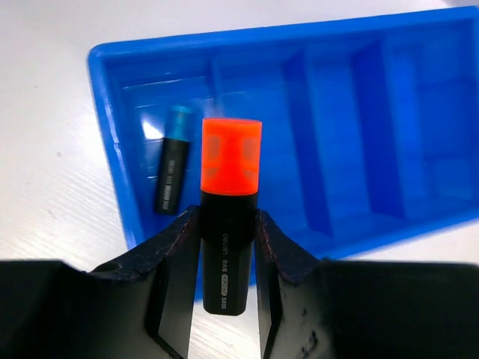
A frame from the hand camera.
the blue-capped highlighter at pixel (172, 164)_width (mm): 26
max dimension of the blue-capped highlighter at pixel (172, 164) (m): 0.10
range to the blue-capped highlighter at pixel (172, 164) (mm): 275
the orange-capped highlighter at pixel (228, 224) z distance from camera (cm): 13
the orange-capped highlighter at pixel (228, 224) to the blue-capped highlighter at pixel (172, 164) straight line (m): 0.16
